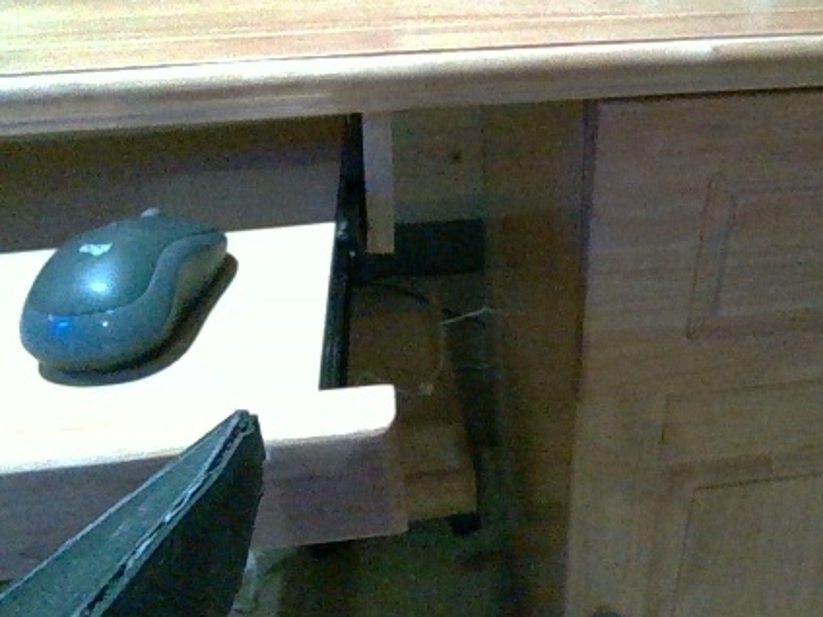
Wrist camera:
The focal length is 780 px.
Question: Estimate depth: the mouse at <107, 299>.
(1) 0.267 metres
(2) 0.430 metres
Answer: (1)

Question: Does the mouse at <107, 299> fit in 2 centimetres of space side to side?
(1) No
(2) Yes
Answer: (1)

